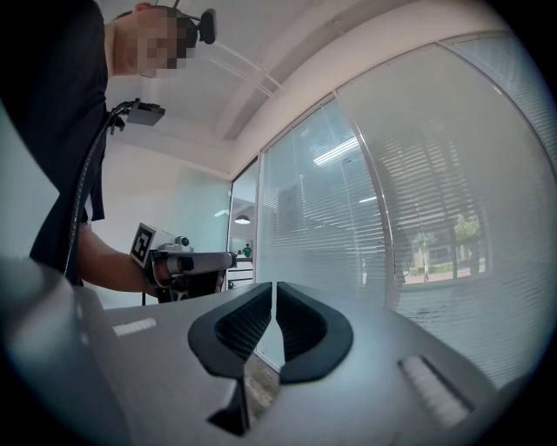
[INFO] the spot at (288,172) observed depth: 3.6 ft.
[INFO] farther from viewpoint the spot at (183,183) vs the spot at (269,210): The spot at (183,183).
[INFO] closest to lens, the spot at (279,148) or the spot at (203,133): The spot at (279,148).
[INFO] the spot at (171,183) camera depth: 5.1 ft.
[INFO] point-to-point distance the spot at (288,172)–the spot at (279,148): 1.2 ft.
